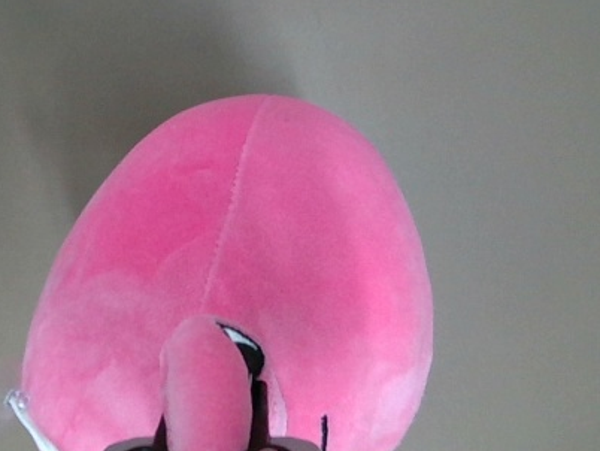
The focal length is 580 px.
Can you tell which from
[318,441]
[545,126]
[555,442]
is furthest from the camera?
[555,442]

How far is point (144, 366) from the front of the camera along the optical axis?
6.58 inches

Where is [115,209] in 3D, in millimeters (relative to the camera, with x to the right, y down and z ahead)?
(-64, -6, 198)

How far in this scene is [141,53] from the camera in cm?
38.0

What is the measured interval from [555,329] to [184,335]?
0.374 m

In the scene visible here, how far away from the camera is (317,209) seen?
197 mm

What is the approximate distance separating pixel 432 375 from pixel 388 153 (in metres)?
0.167

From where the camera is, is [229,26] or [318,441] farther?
[229,26]

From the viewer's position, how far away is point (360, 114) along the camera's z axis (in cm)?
40.2

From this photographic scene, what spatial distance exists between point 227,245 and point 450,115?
0.270 metres

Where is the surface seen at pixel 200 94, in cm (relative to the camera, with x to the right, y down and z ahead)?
(-6.8, -8.9, 38.8)

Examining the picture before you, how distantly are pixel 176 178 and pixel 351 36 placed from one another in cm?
23.7

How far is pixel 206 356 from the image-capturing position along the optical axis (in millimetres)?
133

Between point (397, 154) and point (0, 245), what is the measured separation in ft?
0.936

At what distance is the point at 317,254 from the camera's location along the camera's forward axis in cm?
19.1

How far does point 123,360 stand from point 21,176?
26.8 centimetres

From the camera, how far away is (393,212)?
0.696 ft

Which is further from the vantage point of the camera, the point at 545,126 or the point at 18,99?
the point at 545,126

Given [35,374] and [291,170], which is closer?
[35,374]

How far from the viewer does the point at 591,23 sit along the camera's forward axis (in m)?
0.408

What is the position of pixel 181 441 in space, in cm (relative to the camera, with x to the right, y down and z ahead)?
(-2.4, 4.4, 11.8)

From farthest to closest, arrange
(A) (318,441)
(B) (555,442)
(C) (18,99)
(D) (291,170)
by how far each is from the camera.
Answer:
(B) (555,442) > (C) (18,99) > (D) (291,170) > (A) (318,441)

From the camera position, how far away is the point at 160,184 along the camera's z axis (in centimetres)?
19.9
